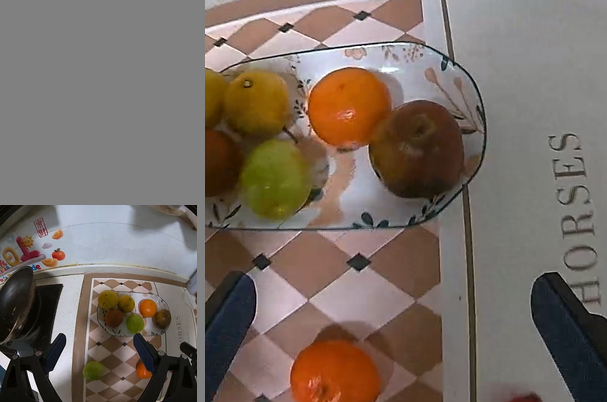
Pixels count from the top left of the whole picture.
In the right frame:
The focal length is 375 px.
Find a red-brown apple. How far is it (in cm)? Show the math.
Location: (416, 150)
Edge pixels: (396, 108), (440, 196)
Apparent size = √((440 - 396)² + (196 - 108)²) = 98 px
Real size ≈ 6.5 cm
Depth = focal length · real size / apparent size = 375 · 6.5 / 98 = 24.9 cm
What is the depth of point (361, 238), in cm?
28.7
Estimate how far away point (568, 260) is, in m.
0.26
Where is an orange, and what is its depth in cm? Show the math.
Location: (349, 105)
Edge pixels: (322, 141), (371, 72)
Apparent size = √((371 - 322)² + (141 - 72)²) = 85 px
Real size ≈ 6.3 cm
Depth = focal length · real size / apparent size = 375 · 6.3 / 85 = 27.8 cm
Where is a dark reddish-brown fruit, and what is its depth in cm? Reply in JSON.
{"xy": [208, 162], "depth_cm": 26.8}
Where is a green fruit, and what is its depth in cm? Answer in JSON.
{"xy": [274, 177], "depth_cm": 25.3}
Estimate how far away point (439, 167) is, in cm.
23.9
